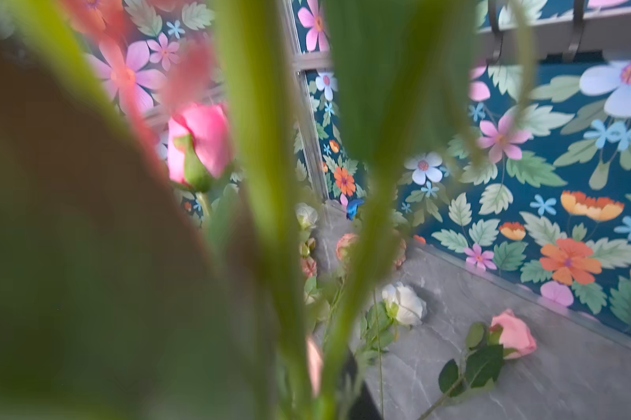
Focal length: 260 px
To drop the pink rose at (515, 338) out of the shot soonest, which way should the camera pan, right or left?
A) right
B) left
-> B) left
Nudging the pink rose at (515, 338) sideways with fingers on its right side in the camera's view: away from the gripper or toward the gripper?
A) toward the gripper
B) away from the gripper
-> A) toward the gripper
